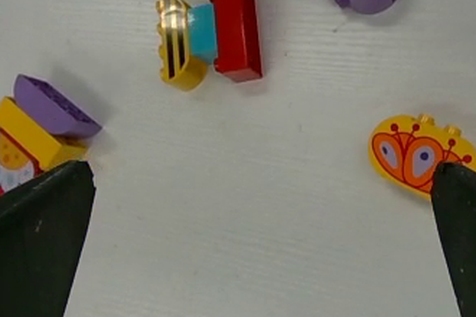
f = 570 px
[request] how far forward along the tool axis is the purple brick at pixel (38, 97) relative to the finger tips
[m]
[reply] Approx. 0.174 meters.
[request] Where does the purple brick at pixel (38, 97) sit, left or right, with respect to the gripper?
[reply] Left.
